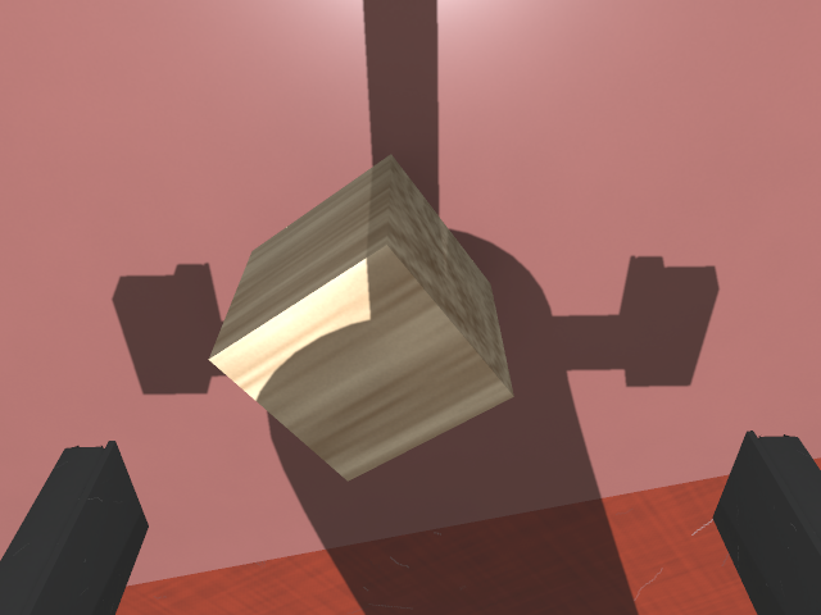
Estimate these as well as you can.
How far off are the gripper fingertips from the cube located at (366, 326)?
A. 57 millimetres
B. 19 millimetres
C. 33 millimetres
C. 33 millimetres
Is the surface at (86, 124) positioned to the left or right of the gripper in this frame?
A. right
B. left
B. left
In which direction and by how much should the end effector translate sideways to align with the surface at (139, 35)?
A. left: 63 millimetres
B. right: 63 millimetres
A. left: 63 millimetres
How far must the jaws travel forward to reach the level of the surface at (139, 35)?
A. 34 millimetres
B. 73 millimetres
B. 73 millimetres
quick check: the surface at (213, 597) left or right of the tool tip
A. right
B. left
B. left
